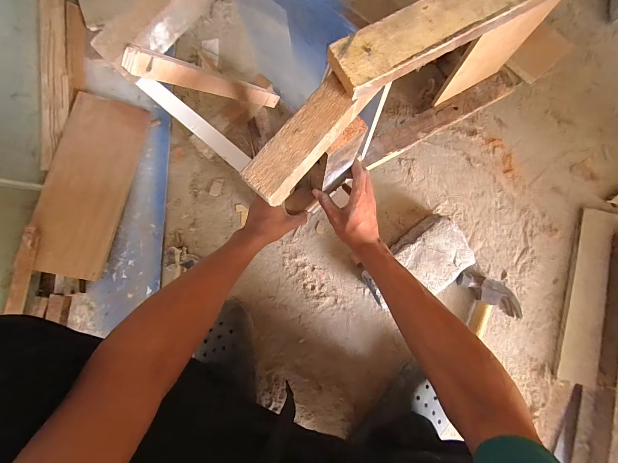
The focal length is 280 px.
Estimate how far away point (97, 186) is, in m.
0.592
